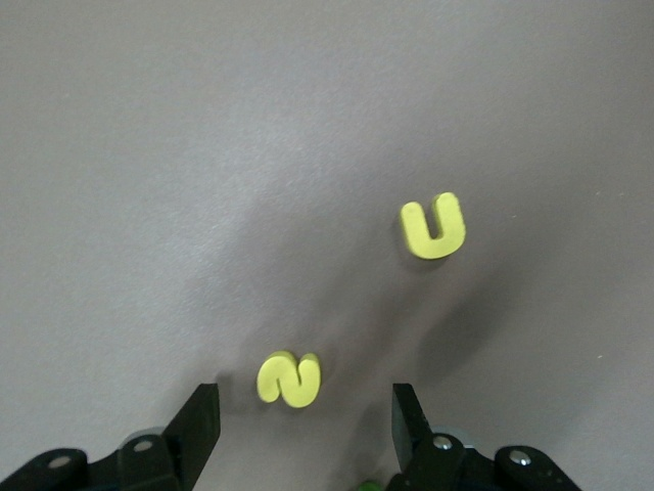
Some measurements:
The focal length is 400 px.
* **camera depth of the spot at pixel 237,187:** 16 centimetres.
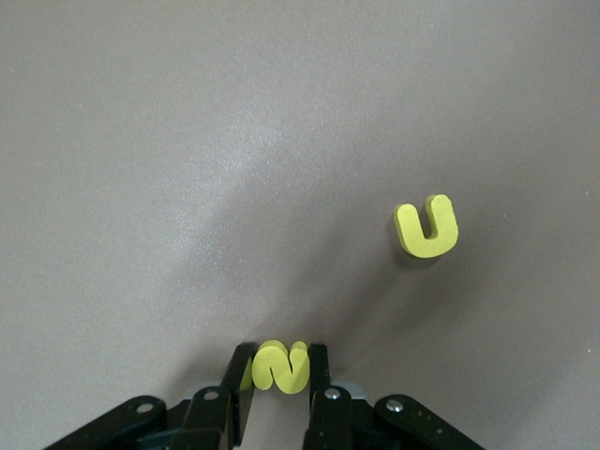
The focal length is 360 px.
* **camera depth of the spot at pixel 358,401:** 12 centimetres.
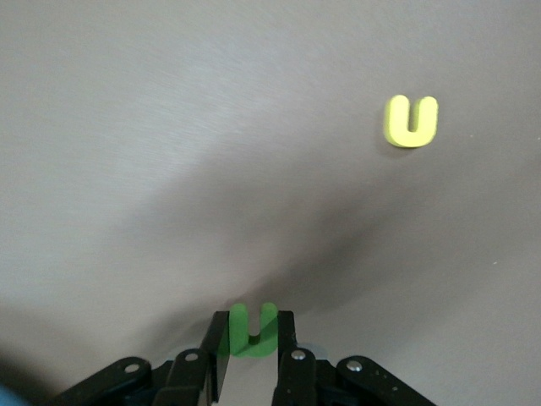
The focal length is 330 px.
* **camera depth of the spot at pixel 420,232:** 17 centimetres.
